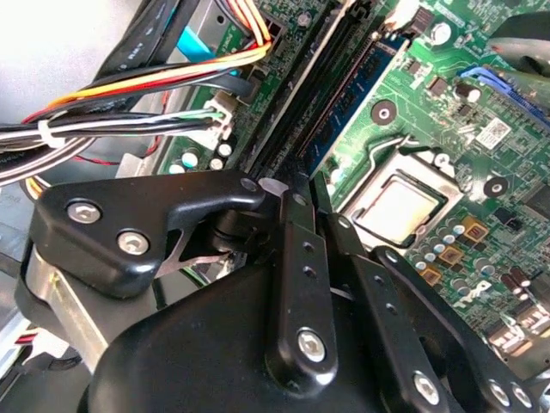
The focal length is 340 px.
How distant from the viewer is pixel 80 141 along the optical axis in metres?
0.12

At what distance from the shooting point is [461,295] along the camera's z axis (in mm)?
213

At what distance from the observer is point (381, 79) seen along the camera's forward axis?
134 millimetres

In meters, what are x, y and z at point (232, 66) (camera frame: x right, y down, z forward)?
(-0.014, -0.048, 0.118)

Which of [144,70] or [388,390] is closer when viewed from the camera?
[388,390]

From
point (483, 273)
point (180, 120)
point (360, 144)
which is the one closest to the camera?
point (180, 120)

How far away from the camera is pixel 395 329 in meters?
0.08

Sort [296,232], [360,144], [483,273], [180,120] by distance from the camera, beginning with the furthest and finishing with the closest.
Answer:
1. [483,273]
2. [360,144]
3. [180,120]
4. [296,232]

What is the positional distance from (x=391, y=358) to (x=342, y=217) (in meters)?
0.07

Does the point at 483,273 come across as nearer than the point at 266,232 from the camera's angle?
No

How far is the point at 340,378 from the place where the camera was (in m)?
0.07

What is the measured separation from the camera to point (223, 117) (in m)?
0.14

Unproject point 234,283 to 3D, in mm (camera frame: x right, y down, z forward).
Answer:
(-10, 19, 82)

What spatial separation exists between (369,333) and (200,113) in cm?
10.0

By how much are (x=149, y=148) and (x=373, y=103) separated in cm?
11.8

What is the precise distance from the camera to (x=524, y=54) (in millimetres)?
109

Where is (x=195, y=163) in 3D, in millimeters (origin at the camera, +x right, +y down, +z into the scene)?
(-39, -20, 169)

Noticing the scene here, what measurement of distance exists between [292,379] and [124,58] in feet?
0.33

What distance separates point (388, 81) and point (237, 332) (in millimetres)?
131

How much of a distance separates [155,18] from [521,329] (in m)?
0.27

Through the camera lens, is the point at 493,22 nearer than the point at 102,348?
No

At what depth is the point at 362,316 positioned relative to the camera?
8.6 cm

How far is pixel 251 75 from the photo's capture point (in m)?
0.15
